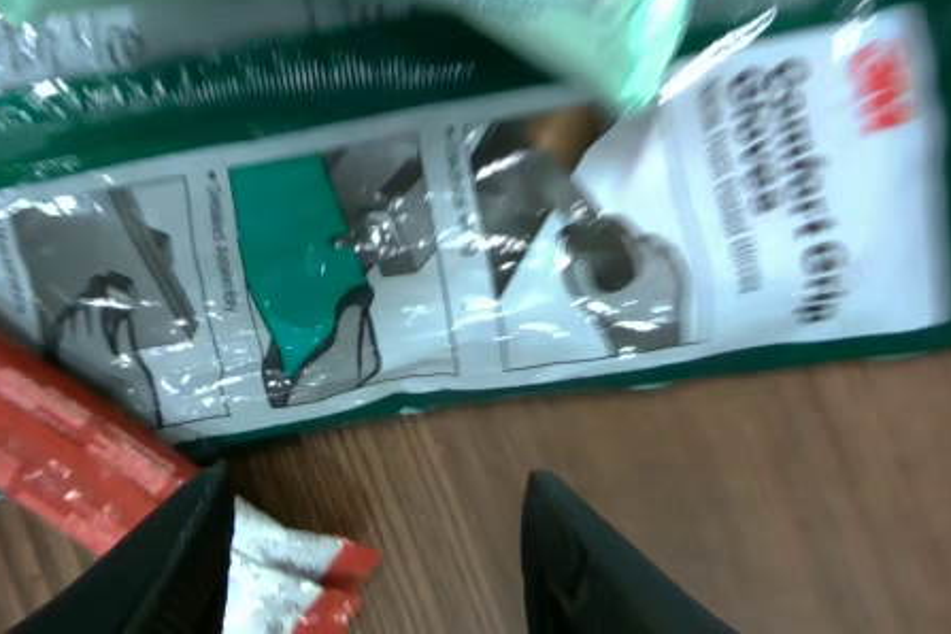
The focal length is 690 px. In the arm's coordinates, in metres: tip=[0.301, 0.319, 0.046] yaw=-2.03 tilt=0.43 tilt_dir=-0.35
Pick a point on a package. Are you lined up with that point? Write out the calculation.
Package: pixel (3, 167)
Going straight down, the gripper lands at: (387, 418)
Offset right in the image ~ -0.082 m
Offset up in the image ~ 0.052 m
Image right, in the arm's axes = (cos(yaw), sin(yaw)) = (cos(-2.03), sin(-2.03)) = (-0.443, -0.896)
Image up, in the arm's axes = (-sin(yaw), cos(yaw)) = (0.896, -0.443)
Move = offset right * image right + offset up * image up = -0.082 * (-0.443, -0.896) + 0.052 * (0.896, -0.443) = (0.083, 0.050) m
New position = tip + move = (0.301, 0.319) + (0.083, 0.050) = (0.384, 0.369) m
Length of the move = sqrt(0.083**2 + 0.050**2) = 0.097 m
Lined up (within 0.02 m)? 0.097 >= 0.02, so no
